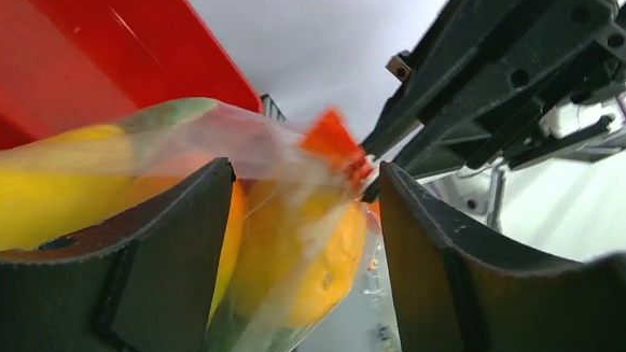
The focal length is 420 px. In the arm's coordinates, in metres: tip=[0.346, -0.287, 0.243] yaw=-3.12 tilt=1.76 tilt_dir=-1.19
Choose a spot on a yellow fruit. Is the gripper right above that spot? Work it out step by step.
Yellow fruit: at (283, 229)
Where the gripper would land: left of the image
Offset right in the image ≈ 0.027 m
Offset up in the image ≈ 0.009 m
Image right, in the arm's axes = (cos(yaw), sin(yaw)) = (cos(-3.12), sin(-3.12)) = (-1.000, -0.022)
Image up, in the arm's axes = (-sin(yaw), cos(yaw)) = (0.022, -1.000)
Move = offset right × image right + offset up × image up = 0.027 × (-1.000, -0.022) + 0.009 × (0.022, -1.000) = (-0.027, -0.010) m
Goal = tip + move = (0.346, -0.287) + (-0.027, -0.010) = (0.319, -0.297) m
Distance to move = √((-0.027)² + (-0.010)²) = 0.029 m
Lined up (within 0.02 m)? 0.029 ≥ 0.02, so no
